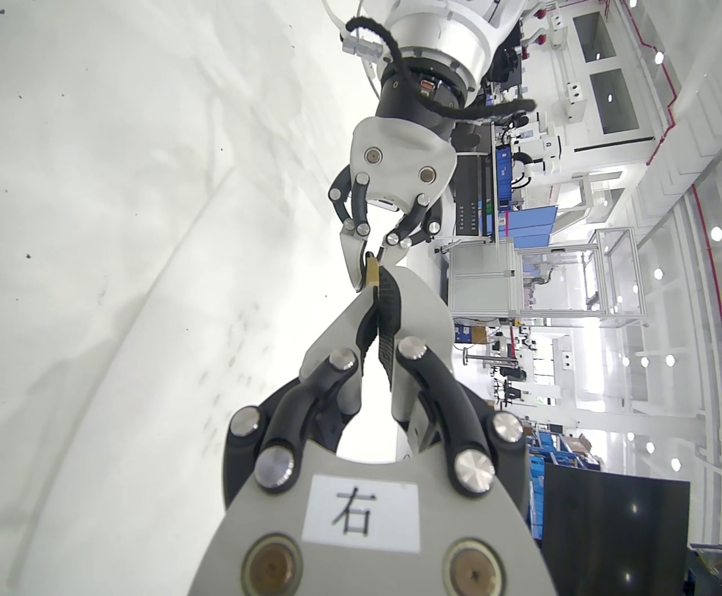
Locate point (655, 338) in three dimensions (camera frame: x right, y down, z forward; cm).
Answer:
(580.7, 99.7, 487.9)

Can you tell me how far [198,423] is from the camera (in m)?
0.188

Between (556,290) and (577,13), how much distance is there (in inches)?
229.46

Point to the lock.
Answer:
[372, 274]

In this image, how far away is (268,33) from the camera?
0.255 meters

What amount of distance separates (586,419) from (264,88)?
7.776m

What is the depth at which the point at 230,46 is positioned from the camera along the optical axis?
220 mm

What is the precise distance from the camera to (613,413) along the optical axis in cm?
525.6

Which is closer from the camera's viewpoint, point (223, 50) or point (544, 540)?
point (223, 50)

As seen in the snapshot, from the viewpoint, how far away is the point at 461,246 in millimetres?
3195

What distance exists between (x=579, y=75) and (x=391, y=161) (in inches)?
290.11

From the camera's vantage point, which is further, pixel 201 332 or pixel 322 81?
pixel 322 81

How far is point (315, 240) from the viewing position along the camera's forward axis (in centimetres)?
30.3

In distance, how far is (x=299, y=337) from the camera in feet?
0.908

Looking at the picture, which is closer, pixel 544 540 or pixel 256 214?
pixel 256 214

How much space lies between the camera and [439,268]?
3.239 meters

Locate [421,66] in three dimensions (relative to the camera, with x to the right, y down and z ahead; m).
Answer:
(0.044, -0.162, 0.187)

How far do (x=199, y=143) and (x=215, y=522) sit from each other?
0.292 m
